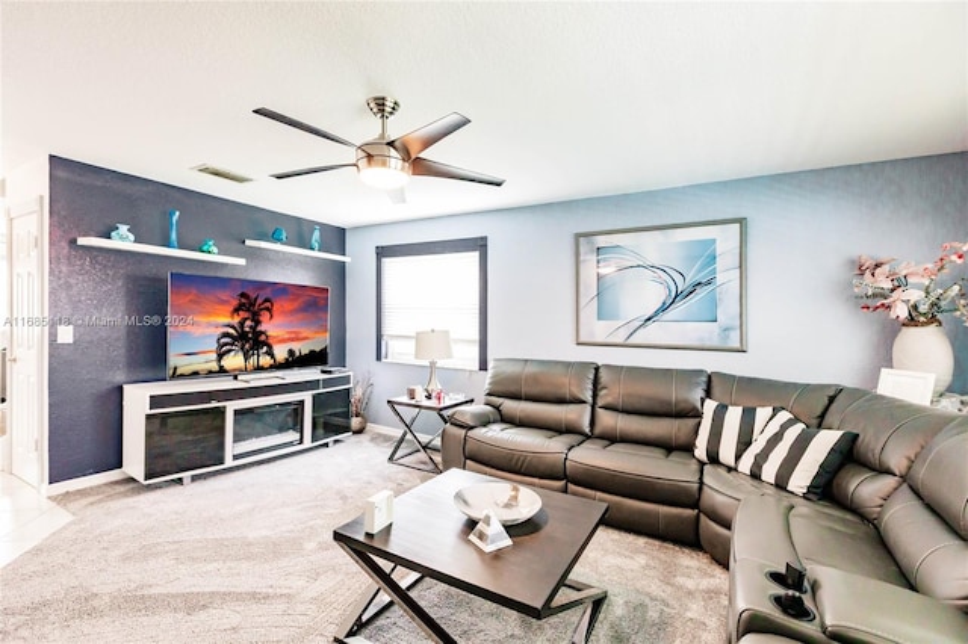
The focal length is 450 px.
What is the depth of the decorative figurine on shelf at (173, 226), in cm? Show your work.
Endpoints: (174, 209), (172, 248)
Physical size ≈ 33.6 cm
Apparent size = √((174 − 172)² + (248 − 209)²) = 39 px
Depth = focal length × physical size / apparent size = 450 × 33.6 / 39 = 387.7 cm
